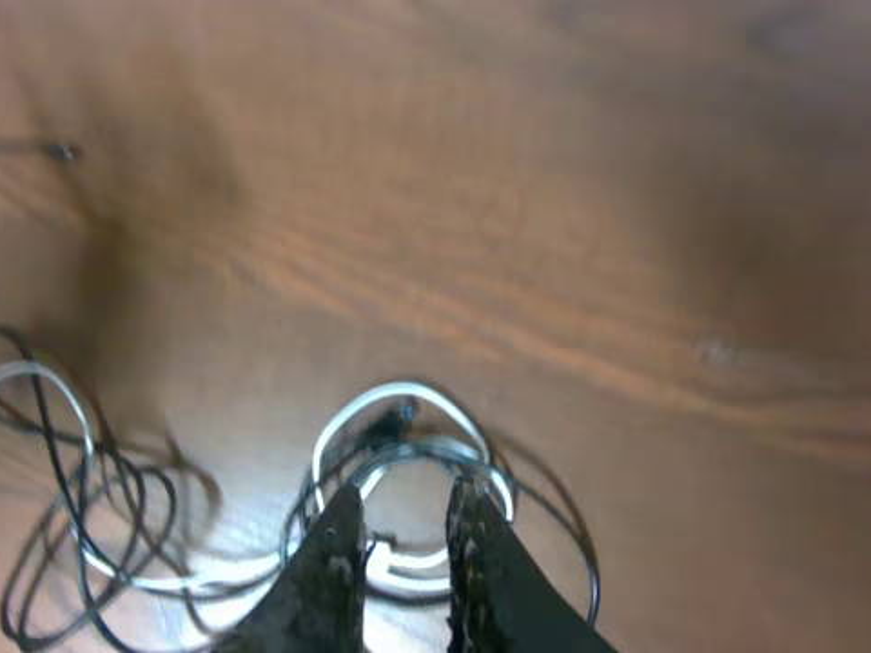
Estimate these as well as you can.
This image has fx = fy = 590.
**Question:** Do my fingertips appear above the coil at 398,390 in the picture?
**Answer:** No.

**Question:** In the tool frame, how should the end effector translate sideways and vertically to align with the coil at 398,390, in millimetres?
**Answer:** Move 2 mm right and 127 mm down.

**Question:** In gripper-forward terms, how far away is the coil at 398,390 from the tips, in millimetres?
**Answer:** The coil at 398,390: 258 mm.

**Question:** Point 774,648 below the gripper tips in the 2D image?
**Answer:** Yes.

